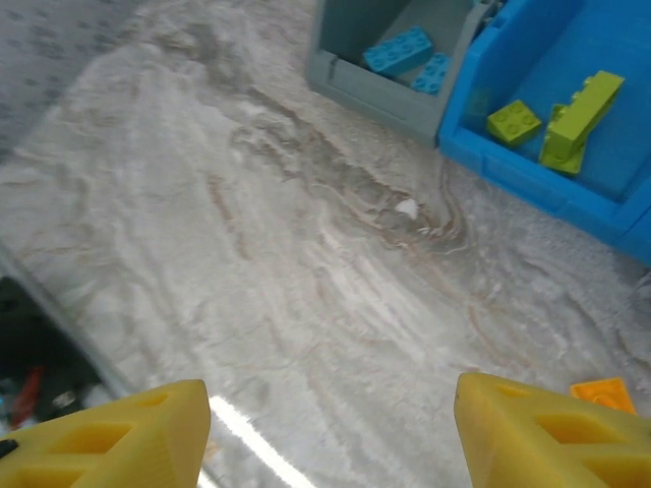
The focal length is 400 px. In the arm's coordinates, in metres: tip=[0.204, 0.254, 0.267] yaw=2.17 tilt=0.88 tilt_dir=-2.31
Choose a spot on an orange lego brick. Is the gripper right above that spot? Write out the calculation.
Orange lego brick: pixel (608, 391)
Going straight down, the gripper lands at: (416, 406)
Gap right in the picture: about 0.130 m
Gap up in the picture: about 0.006 m
Picture right, in the arm's axes = (cos(yaw), sin(yaw)) = (cos(2.17), sin(2.17)) = (-0.564, 0.826)
Picture up, in the arm's axes = (-sin(yaw), cos(yaw)) = (-0.826, -0.564)
Move = gap right * picture right + gap up * picture up = 0.130 * (-0.564, 0.826) + 0.006 * (-0.826, -0.564) = (-0.078, 0.104) m
Goal = tip + move = (0.204, 0.254) + (-0.078, 0.104) = (0.126, 0.358) m
Distance to move = sqrt((-0.078)^2 + 0.104^2) = 0.130 m
Lined up (within 0.02 m)? 0.130 >= 0.02, so no
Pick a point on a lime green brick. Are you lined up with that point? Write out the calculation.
Lime green brick: pixel (514, 124)
Going straight down, the gripper lands at: (416, 406)
Gap right in the picture: about 0.110 m
Gap up in the picture: about 0.224 m
Picture right, in the arm's axes = (cos(yaw), sin(yaw)) = (cos(2.17), sin(2.17)) = (-0.564, 0.826)
Picture up, in the arm's axes = (-sin(yaw), cos(yaw)) = (-0.826, -0.564)
Move = gap right * picture right + gap up * picture up = 0.110 * (-0.564, 0.826) + 0.224 * (-0.826, -0.564) = (-0.247, -0.035) m
Goal = tip + move = (0.204, 0.254) + (-0.247, -0.035) = (-0.043, 0.219) m
Distance to move = sqrt((-0.247)^2 + (-0.035)^2) = 0.249 m
Lined up (within 0.02 m)? 0.249 >= 0.02, so no
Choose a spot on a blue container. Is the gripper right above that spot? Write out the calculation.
Blue container: pixel (534, 56)
Going straight down, the gripper lands at: (416, 406)
Gap right in the picture: about 0.140 m
Gap up in the picture: about 0.293 m
Picture right, in the arm's axes = (cos(yaw), sin(yaw)) = (cos(2.17), sin(2.17)) = (-0.564, 0.826)
Picture up, in the arm's axes = (-sin(yaw), cos(yaw)) = (-0.826, -0.564)
Move = gap right * picture right + gap up * picture up = 0.140 * (-0.564, 0.826) + 0.293 * (-0.826, -0.564) = (-0.321, -0.050) m
Goal = tip + move = (0.204, 0.254) + (-0.321, -0.050) = (-0.117, 0.204) m
Distance to move = sqrt((-0.321)^2 + (-0.050)^2) = 0.325 m
Lined up (within 0.02 m)? 0.325 >= 0.02, so no
